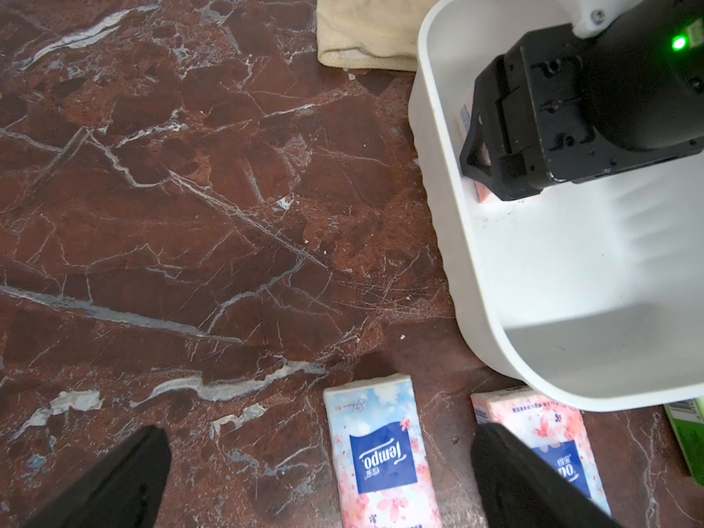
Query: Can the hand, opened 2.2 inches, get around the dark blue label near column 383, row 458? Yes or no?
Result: Yes
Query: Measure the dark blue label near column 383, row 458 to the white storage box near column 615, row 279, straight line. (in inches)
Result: 8.1 inches
